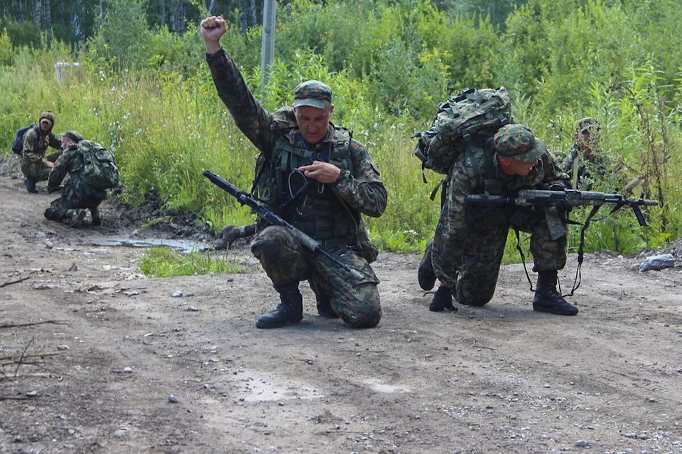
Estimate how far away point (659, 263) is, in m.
15.993
